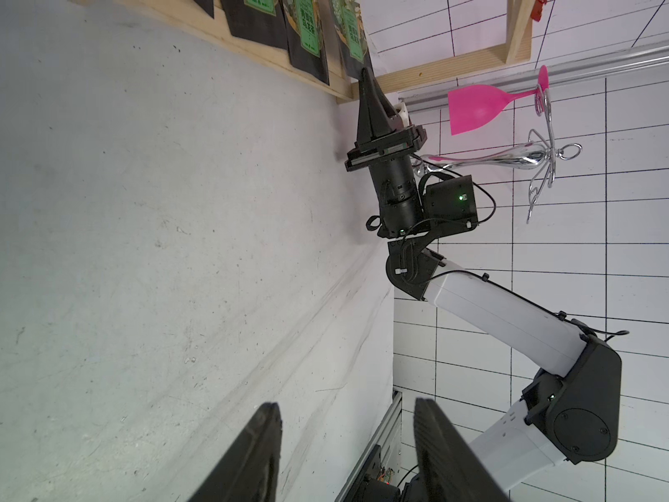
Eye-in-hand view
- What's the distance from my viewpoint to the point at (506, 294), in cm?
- Approx. 31.9 cm.
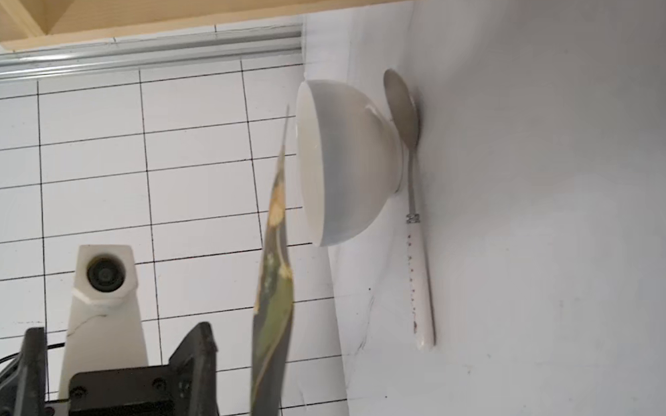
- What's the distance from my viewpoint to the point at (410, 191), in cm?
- Approx. 32.6 cm.
